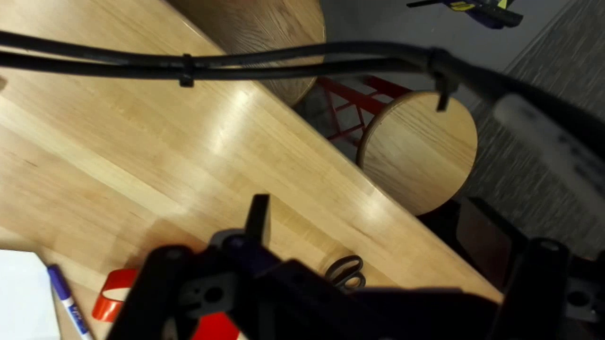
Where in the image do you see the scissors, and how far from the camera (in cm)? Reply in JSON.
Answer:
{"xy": [346, 272], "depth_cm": 52.3}

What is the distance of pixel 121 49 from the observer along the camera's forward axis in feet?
1.163

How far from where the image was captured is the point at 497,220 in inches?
5.24

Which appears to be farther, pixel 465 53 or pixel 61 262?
pixel 465 53

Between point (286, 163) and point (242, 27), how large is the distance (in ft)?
1.238

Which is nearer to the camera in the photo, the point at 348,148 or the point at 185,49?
the point at 185,49

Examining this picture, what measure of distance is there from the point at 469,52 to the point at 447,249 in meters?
1.360

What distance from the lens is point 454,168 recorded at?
93.5 cm

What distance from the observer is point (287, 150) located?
439mm

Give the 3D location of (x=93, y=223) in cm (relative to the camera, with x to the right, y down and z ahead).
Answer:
(-24.9, 6.3, 41.1)

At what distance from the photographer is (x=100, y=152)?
1.269 feet

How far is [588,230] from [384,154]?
2.205 metres

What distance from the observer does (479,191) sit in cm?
193.8

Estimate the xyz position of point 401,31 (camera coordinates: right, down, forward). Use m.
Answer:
(0.422, -0.598, 1.497)

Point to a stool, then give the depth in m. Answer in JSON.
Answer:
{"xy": [420, 151], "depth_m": 0.889}

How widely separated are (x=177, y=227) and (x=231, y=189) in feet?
0.277

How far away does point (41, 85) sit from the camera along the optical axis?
1.152 feet

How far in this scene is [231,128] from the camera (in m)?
0.412

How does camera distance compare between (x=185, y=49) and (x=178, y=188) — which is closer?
(x=185, y=49)
